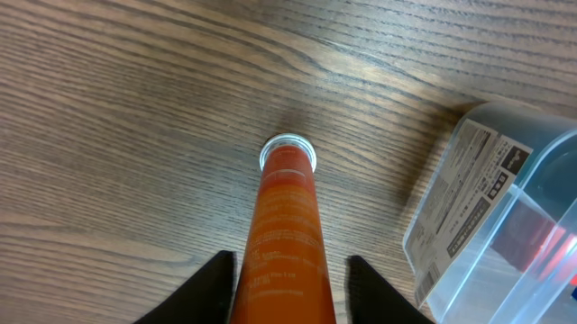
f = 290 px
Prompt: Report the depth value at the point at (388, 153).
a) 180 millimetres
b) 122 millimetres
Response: a) 180 millimetres

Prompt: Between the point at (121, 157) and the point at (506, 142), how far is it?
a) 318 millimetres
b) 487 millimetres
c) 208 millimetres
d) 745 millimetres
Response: c) 208 millimetres

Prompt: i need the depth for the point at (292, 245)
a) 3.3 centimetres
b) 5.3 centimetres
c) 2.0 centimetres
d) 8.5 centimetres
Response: d) 8.5 centimetres

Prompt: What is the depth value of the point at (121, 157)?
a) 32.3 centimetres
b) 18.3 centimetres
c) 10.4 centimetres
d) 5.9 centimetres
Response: b) 18.3 centimetres

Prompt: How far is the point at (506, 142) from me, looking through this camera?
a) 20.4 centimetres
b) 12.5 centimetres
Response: b) 12.5 centimetres

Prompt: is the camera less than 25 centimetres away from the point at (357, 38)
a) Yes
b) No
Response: a) Yes

